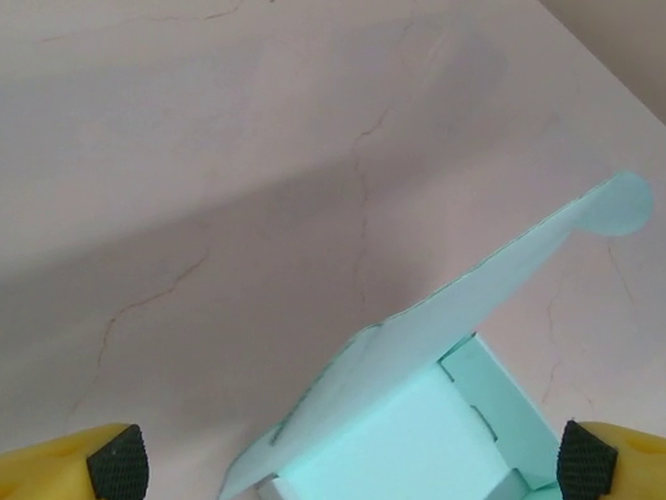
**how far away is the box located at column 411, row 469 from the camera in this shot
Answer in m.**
0.294 metres.

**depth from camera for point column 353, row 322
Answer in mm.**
Point column 353, row 322 sits about 335 millimetres away.

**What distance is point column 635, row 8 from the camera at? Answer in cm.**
It's 68.4 centimetres away.

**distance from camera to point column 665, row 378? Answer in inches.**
About 16.0 inches from the camera.

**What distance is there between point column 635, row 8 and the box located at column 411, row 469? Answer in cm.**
About 70.7 centimetres.

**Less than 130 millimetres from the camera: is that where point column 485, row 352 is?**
nope

